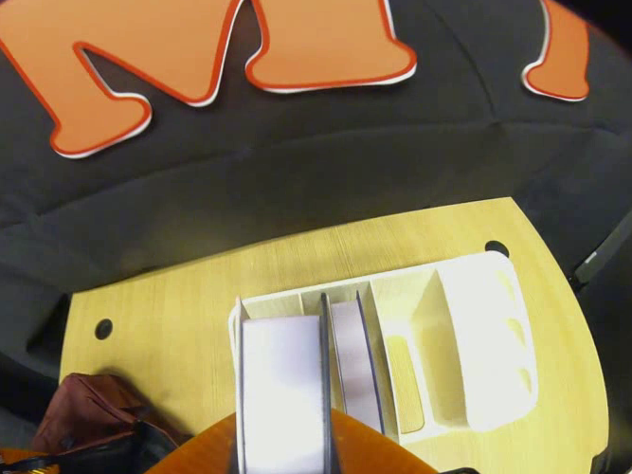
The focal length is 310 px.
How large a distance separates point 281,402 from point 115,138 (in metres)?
0.292

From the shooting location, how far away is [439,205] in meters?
0.537

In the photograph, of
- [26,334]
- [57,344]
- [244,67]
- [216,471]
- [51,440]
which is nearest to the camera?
[216,471]

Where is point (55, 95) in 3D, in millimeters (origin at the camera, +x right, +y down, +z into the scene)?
(-210, -157, 161)

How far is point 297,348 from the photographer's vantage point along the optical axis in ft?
0.319

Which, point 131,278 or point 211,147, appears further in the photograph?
point 131,278

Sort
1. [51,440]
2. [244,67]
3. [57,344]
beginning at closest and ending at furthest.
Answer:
[244,67]
[51,440]
[57,344]

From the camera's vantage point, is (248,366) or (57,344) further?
(57,344)

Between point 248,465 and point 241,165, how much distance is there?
0.320 m

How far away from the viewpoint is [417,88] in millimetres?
260

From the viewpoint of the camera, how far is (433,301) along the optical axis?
1.171ft

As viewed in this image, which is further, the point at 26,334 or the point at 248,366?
the point at 26,334

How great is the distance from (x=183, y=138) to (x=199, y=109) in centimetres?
4.3

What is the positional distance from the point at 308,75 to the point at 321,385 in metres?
0.257

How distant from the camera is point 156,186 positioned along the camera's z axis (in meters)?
0.323

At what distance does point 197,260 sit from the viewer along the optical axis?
602 millimetres

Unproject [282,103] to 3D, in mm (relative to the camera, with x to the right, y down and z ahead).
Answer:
(-25, -142, 258)

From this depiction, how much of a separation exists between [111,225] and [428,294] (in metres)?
0.446

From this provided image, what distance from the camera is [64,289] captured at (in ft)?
1.728

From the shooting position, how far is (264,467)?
0.073 metres

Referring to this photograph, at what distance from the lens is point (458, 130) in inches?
12.92

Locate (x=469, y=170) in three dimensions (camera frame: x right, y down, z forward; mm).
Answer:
(241, -126, 426)

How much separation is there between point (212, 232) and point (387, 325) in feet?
1.055
